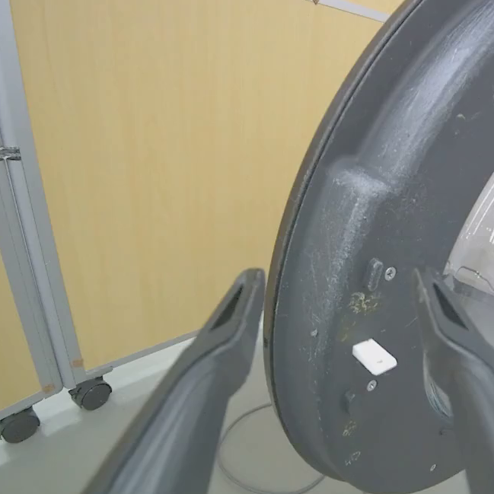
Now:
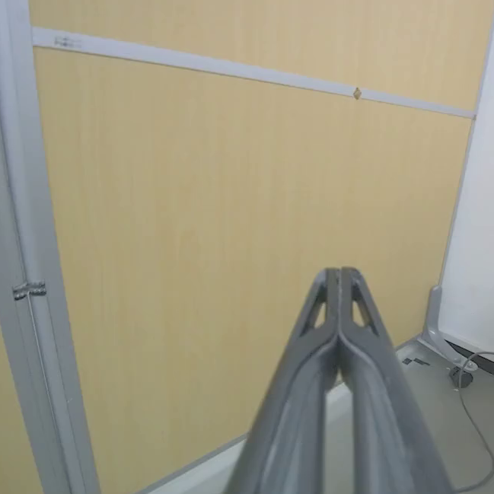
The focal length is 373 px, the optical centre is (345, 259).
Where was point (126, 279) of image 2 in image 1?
[93, 156]
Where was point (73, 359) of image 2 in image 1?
[48, 224]
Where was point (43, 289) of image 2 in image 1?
[18, 155]
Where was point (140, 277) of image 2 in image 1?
[106, 156]
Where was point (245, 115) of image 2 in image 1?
[200, 9]
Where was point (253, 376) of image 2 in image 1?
[221, 269]
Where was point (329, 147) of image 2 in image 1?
[288, 51]
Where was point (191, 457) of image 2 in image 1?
[164, 337]
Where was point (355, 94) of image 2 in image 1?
out of view
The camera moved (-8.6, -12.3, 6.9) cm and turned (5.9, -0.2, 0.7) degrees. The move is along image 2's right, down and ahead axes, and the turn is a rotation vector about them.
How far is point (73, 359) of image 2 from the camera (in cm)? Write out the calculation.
In image 1: (48, 224)
Lens distortion: too large to triangulate
Depth by eye ~ 48.3 cm
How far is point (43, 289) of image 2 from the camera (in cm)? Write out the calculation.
In image 1: (18, 155)
Lens distortion: too large to triangulate
Depth by eye ~ 43.3 cm
